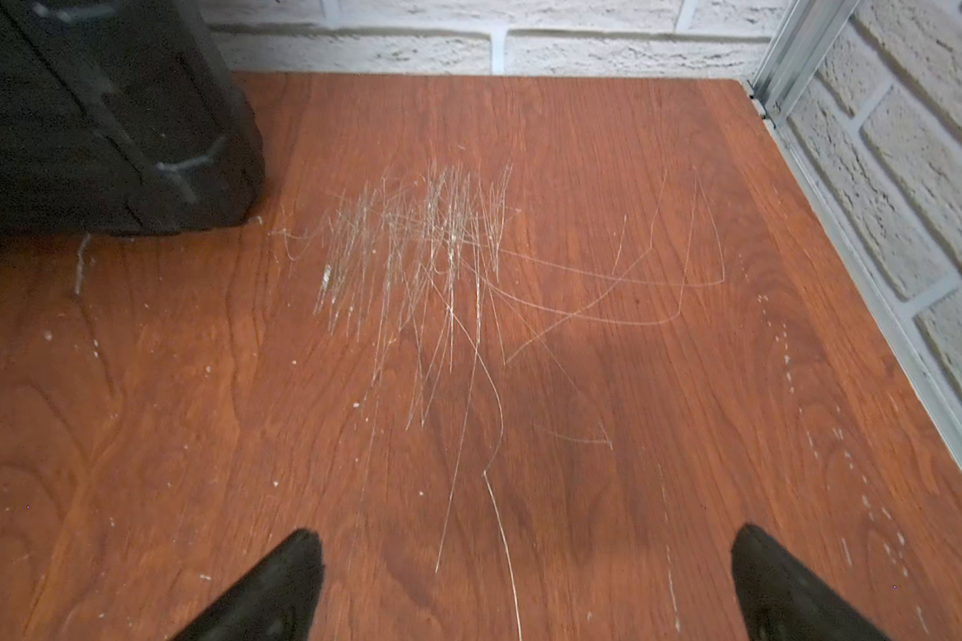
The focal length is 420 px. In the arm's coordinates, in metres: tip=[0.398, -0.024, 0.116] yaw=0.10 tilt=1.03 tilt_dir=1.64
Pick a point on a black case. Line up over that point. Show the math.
Black case: at (80, 109)
Going straight down, the gripper lands at: (515, 574)
Error right in the picture: about -0.189 m
Error up in the picture: about 0.151 m
Picture right, in the arm's axes = (cos(yaw), sin(yaw)) = (cos(0.10), sin(0.10)) = (0.995, 0.100)
Picture up, in the arm's axes = (-sin(yaw), cos(yaw)) = (-0.100, 0.995)
Move = error right * picture right + error up * picture up = -0.189 * (0.995, 0.100) + 0.151 * (-0.100, 0.995) = (-0.203, 0.131) m
Target = tip + move = (0.398, -0.024) + (-0.203, 0.131) = (0.195, 0.107) m
Distance to move = sqrt((-0.203)^2 + 0.131^2) = 0.242 m
Lined up before moving (within 0.02 m)? 0.242 >= 0.02, so no
